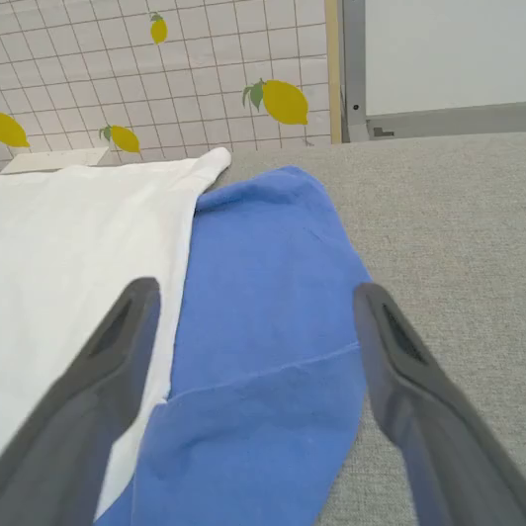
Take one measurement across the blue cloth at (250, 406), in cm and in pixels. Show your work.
True size: about 9.2 cm
Edge pixels: (172, 381), (353, 439)
Size in pixels = sqrt((353 - 172)^2 + (439 - 381)^2) = 190 px
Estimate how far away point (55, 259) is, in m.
0.345
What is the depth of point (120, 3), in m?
0.841
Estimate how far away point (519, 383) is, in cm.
22.4
